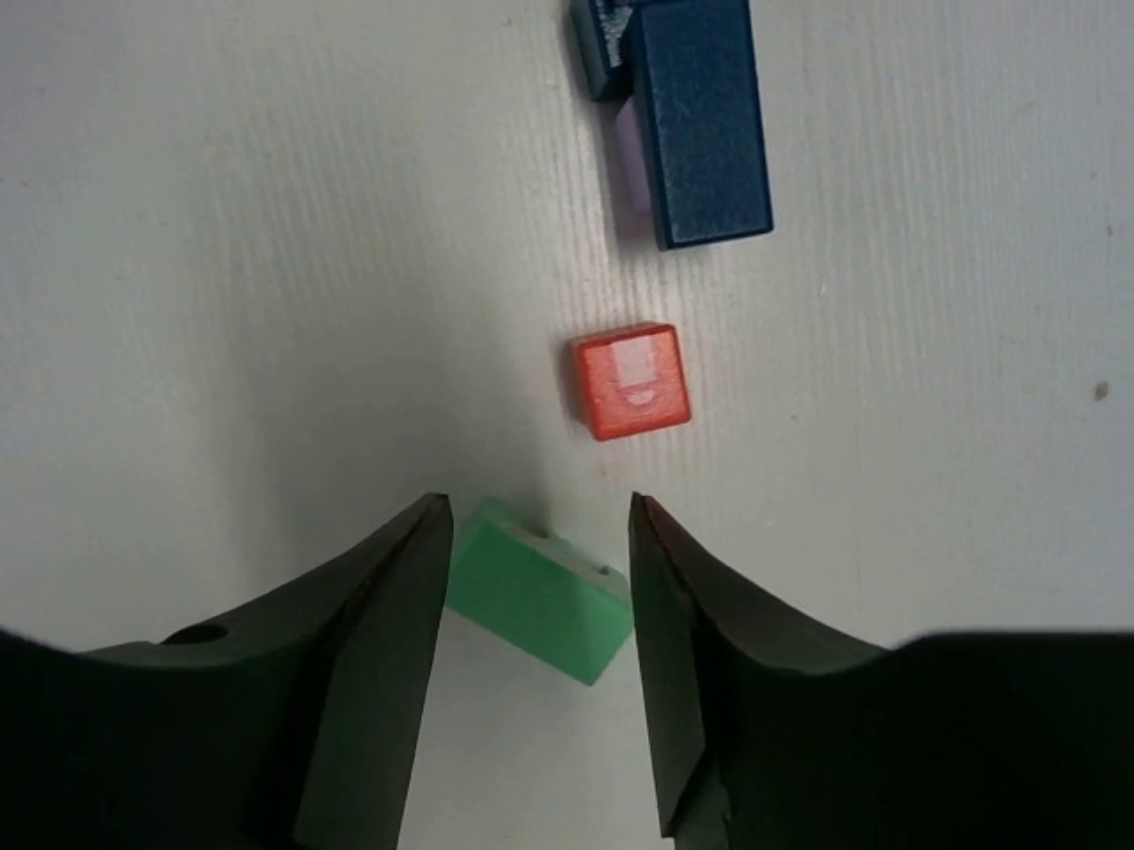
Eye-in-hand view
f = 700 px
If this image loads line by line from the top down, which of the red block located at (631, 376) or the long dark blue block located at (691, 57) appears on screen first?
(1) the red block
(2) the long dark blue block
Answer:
2
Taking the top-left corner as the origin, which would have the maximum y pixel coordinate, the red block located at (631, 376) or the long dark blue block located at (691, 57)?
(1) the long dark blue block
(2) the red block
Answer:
2
